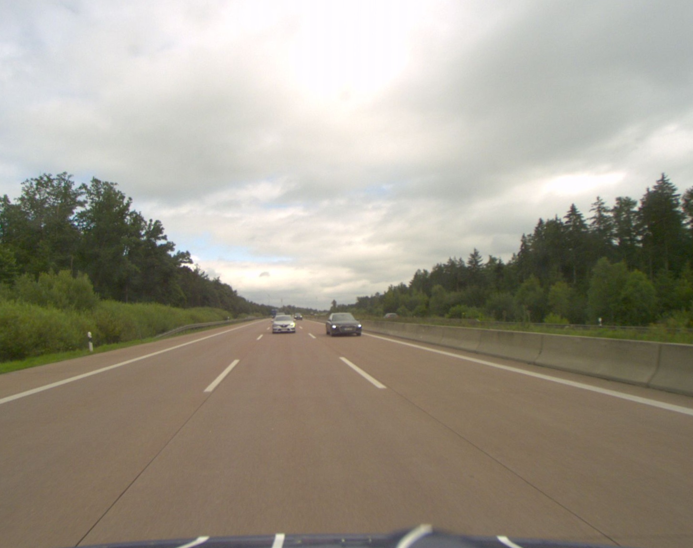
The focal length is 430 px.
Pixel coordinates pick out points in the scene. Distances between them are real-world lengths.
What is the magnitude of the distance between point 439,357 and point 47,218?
239 feet

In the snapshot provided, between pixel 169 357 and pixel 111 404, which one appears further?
pixel 169 357

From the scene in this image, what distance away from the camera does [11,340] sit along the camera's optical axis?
16839 mm

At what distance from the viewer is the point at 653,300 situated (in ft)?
174

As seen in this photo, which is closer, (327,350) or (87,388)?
(87,388)

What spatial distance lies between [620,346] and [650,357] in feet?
2.45

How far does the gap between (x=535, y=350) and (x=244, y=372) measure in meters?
7.89

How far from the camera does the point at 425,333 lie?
21.3 m

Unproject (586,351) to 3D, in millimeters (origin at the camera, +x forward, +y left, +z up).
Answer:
(10386, -5153, -1764)

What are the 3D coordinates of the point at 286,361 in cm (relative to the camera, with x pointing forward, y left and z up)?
(1428, 210, -298)

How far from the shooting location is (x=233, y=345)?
22.0 meters

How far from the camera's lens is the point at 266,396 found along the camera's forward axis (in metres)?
8.47

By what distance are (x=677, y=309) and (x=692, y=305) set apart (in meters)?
2.45

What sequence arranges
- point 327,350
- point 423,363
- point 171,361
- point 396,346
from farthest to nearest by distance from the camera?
point 396,346, point 327,350, point 171,361, point 423,363

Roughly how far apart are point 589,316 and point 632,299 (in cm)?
1523

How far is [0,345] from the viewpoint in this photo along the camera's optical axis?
16.5m

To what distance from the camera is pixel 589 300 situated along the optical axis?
67.8 meters

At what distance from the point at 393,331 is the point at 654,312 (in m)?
39.2

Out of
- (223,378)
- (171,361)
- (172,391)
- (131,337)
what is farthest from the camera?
(131,337)

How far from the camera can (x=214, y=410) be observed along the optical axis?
7.17m

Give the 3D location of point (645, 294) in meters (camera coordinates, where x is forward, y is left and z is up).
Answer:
(55.51, -33.27, -2.73)

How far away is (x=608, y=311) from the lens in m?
61.8

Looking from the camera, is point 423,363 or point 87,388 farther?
point 423,363
